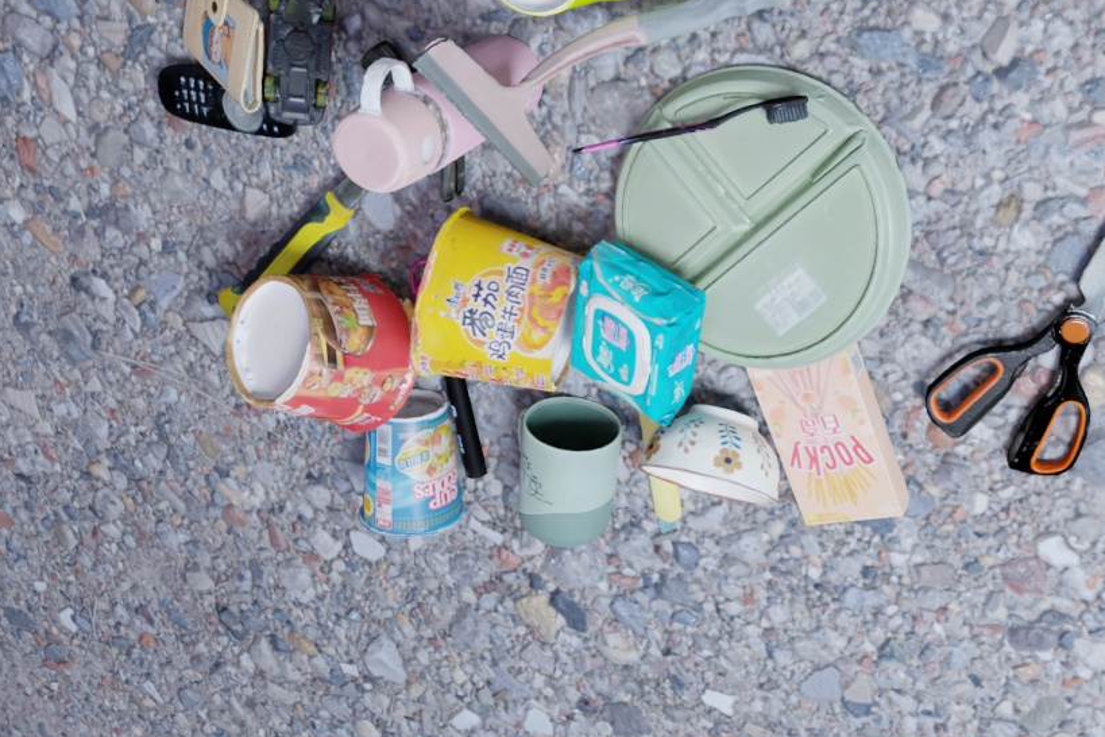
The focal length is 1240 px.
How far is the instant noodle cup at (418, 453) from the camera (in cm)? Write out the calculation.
Edges: (414, 388), (413, 536)
True size parallel to the image plane ≈ 13.2 cm
Size in the image = √((414 - 413)² + (536 - 388)²) = 148 px
Distance = focal length × true size / size in the image = 1240 × 13.2 / 148 = 110.6 cm
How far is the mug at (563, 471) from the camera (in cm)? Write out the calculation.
Edges: (569, 396), (569, 547)
True size parallel to the image plane ≈ 12.9 cm
Size in the image = 547 - 396 = 151 px
Distance = focal length × true size / size in the image = 1240 × 12.9 / 151 = 105.9 cm
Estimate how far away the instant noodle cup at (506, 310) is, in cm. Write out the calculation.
Edges: (466, 207), (446, 376)
True size parallel to the image plane ≈ 13.3 cm
Size in the image = √((466 - 446)² + (376 - 207)²) = 170 px
Distance = focal length × true size / size in the image = 1240 × 13.3 / 170 = 97.0 cm
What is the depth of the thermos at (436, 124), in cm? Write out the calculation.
Edges: (332, 155), (538, 62)
True size parallel to the image plane ≈ 15.7 cm
Size in the image = √((538 - 332)² + (155 - 62)²) = 226 px
Distance = focal length × true size / size in the image = 1240 × 15.7 / 226 = 86.1 cm
